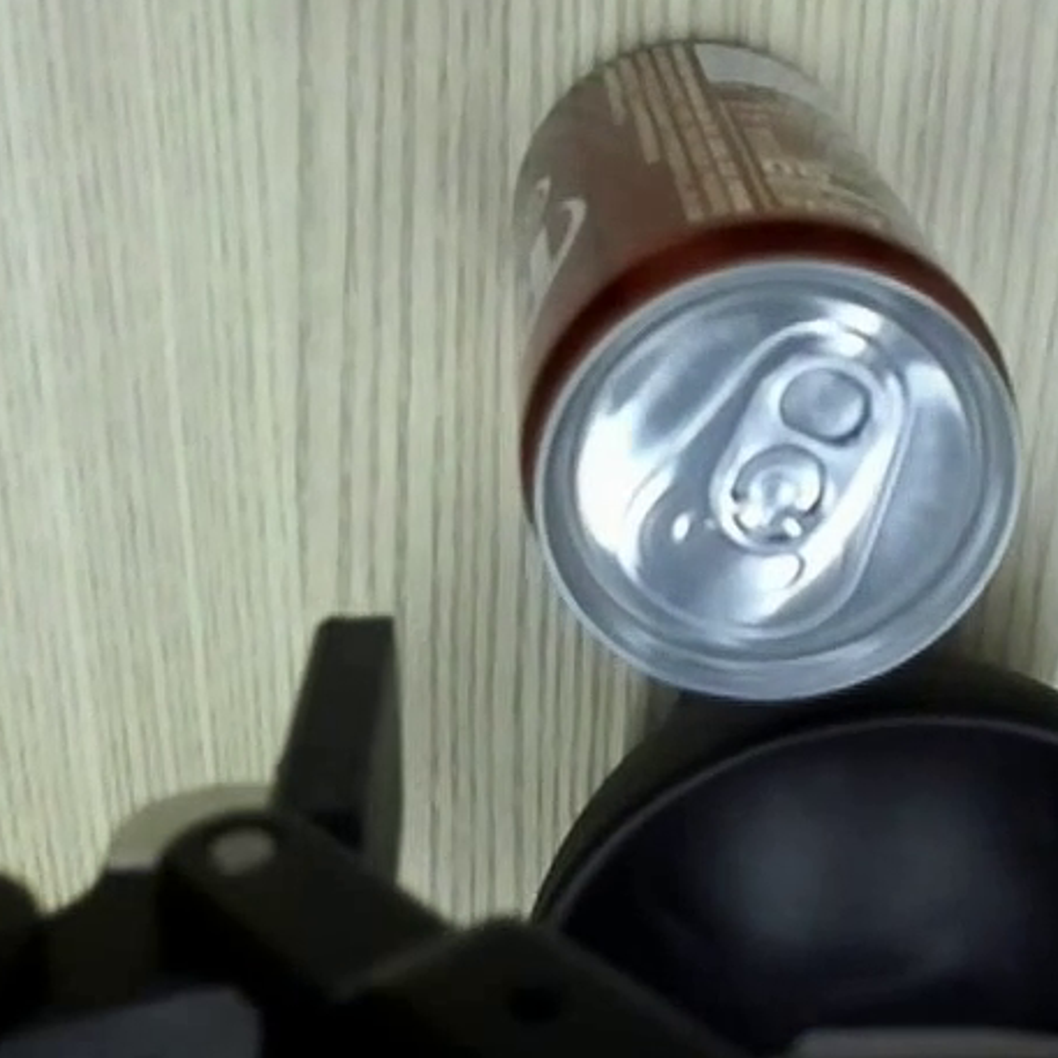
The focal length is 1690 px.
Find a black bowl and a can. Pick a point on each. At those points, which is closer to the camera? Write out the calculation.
Black bowl: pixel (906, 855), depth ≈ 32.0 cm
Can: pixel (762, 369), depth ≈ 18.0 cm
Comparison: 18.0 < 32.0
Closer to the camera: can
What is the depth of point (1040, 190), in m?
0.280
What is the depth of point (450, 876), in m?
0.342
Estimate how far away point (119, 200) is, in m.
0.278
